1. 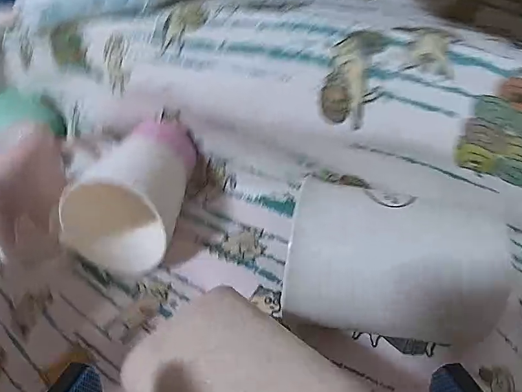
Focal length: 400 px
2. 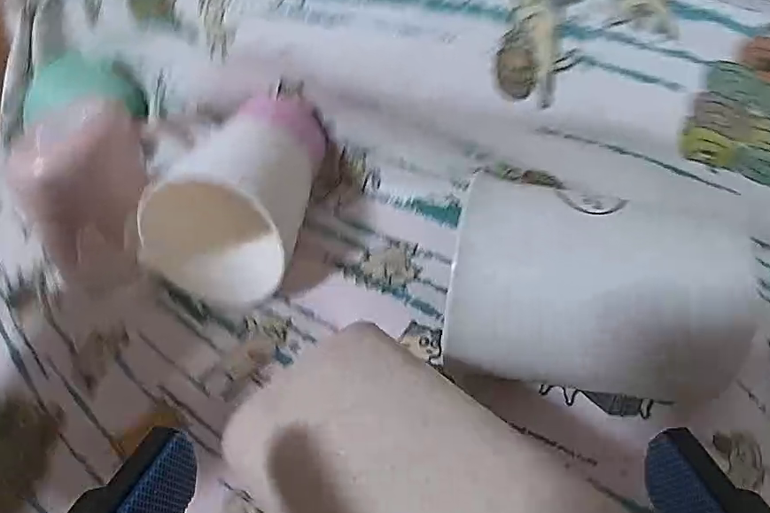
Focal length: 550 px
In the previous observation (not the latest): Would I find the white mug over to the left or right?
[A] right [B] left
A
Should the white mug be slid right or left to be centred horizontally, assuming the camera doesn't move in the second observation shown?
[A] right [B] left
B
